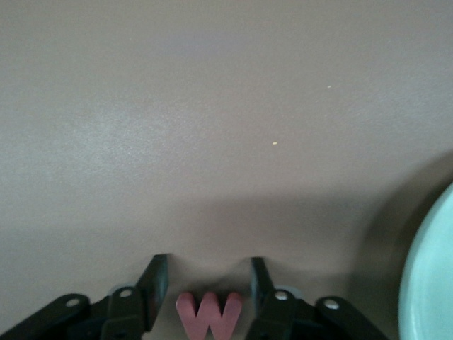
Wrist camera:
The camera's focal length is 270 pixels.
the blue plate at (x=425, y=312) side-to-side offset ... Right by 11.5 centimetres.
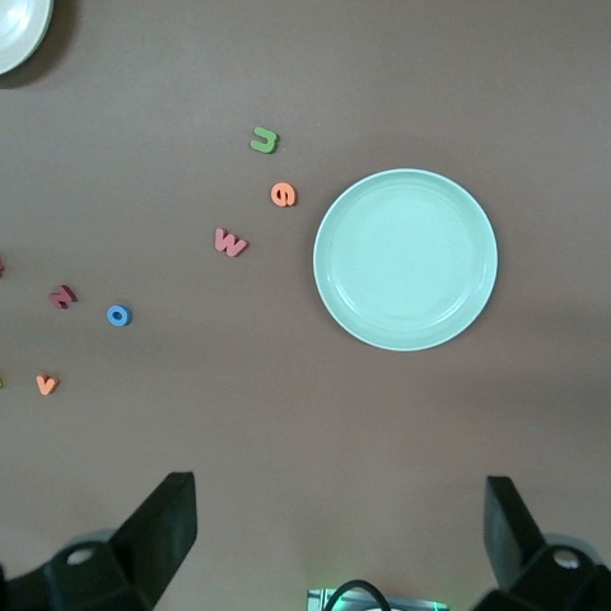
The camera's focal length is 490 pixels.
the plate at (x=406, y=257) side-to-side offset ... Right by 4.7 centimetres.
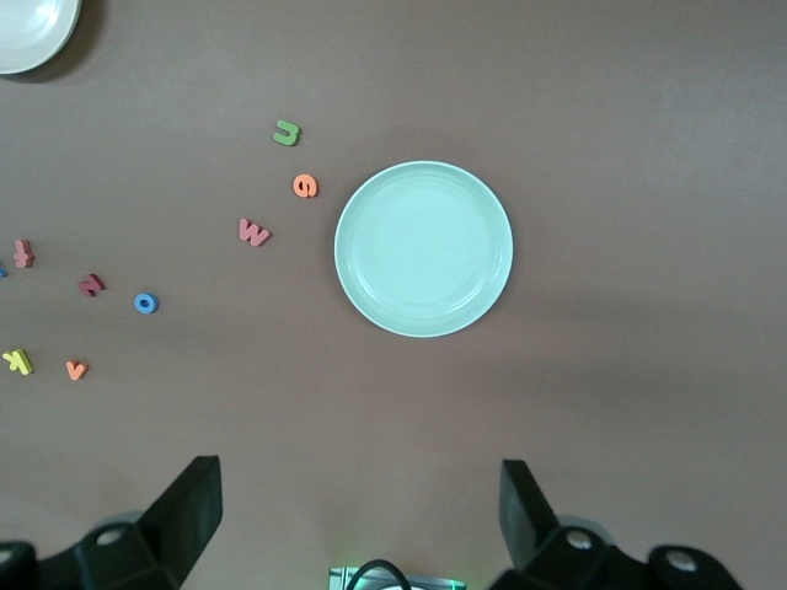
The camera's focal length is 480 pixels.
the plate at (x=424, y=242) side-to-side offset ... Right by 4.7 centimetres.
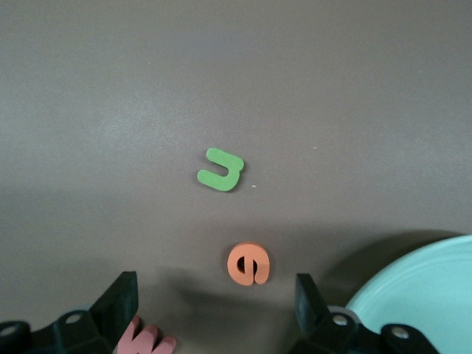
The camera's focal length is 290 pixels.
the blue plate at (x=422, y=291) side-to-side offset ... Right by 12.1 centimetres.
